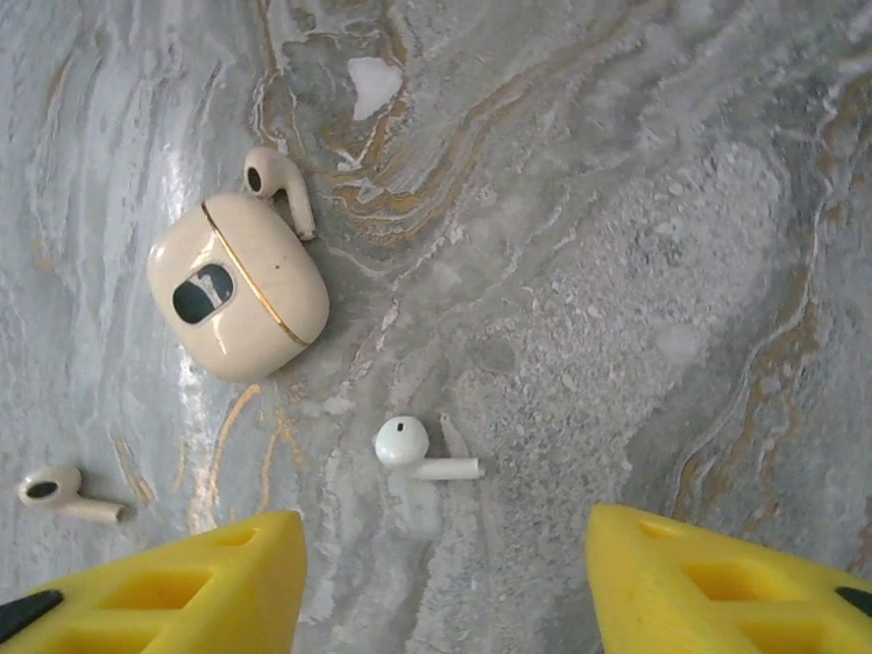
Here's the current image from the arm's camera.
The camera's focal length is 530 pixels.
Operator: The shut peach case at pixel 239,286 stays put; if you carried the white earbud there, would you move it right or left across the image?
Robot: left
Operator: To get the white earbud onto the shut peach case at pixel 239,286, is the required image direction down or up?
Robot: up
